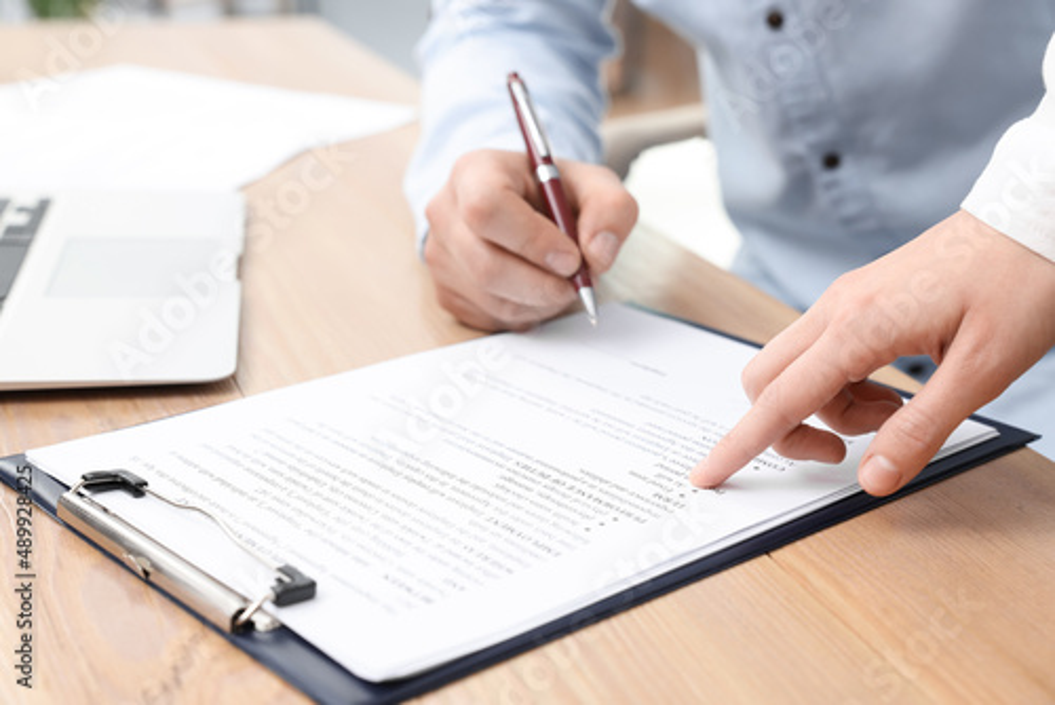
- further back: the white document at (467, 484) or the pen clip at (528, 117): The pen clip
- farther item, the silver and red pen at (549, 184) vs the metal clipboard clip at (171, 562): The silver and red pen
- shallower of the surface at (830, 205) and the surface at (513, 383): The surface at (513, 383)
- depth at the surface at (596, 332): 74.2 centimetres
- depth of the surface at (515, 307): 74.0 centimetres
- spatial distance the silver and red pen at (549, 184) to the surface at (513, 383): 11.2 centimetres
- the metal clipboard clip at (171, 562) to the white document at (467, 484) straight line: 11.3 centimetres
